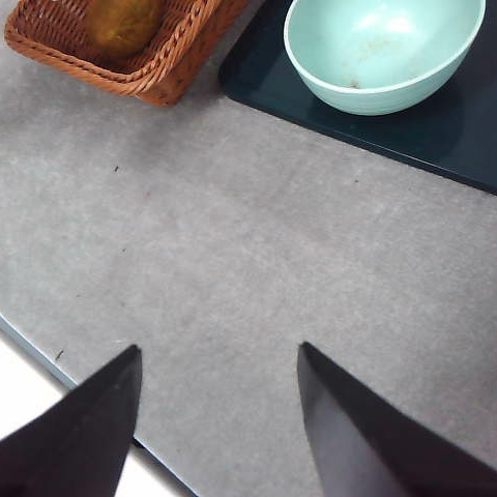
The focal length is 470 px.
Suppose the arm on whichever side of the frame is closer handles the dull orange-brown fruit at (120,26). Is that the left-side arm?
yes
After a left-right mirror of this image, would the dull orange-brown fruit at (120,26) sit in the right or left half?
right
Which way should the bowl at (373,57) slide to get closer to the centre of the photo, right or left?
left
